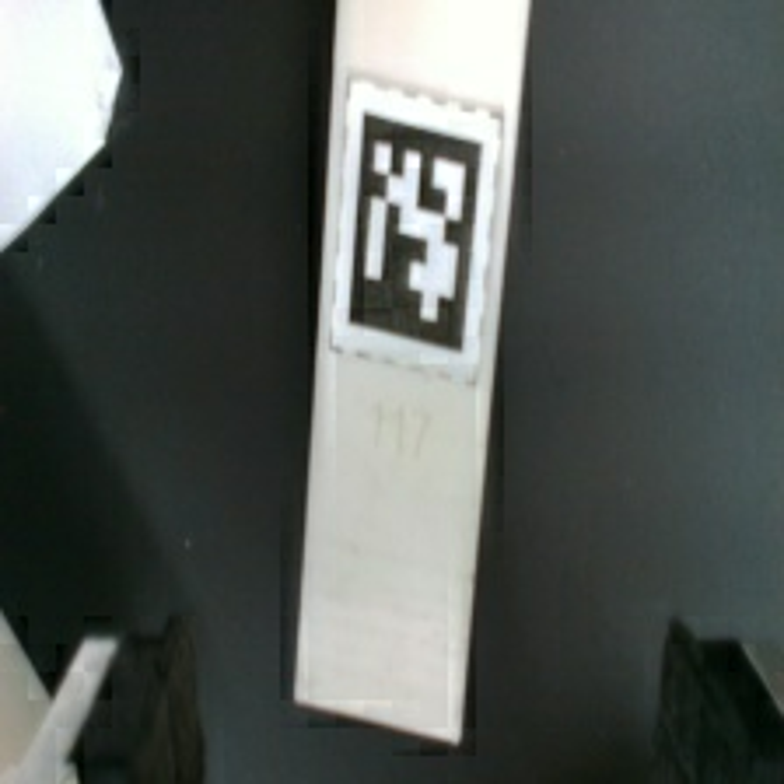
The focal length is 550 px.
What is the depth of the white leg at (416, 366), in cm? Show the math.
True size ~ 3.0 cm
Edges: (318, 358), (492, 373)
Apparent size = sqrt((492 - 318)**2 + (373 - 358)**2) = 175 px
Depth = focal length * true size / apparent size = 550 * 3.0 / 175 = 9.4 cm
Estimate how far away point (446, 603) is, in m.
0.10
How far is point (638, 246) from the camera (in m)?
0.12
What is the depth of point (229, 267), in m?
0.12
